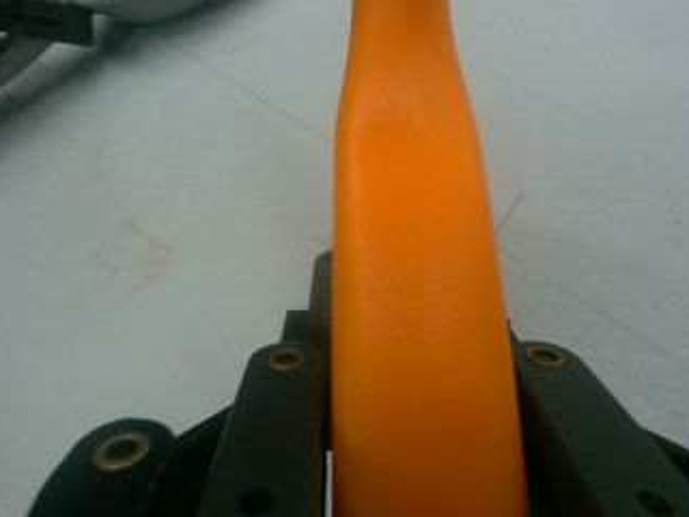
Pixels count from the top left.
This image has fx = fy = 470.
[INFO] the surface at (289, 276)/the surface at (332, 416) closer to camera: surface at (332, 416)
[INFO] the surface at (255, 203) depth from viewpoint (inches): 8.3
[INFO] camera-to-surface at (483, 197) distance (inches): 3.2
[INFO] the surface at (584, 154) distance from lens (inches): 6.5
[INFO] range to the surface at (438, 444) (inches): 2.5
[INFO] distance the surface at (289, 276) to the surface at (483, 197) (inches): 4.5
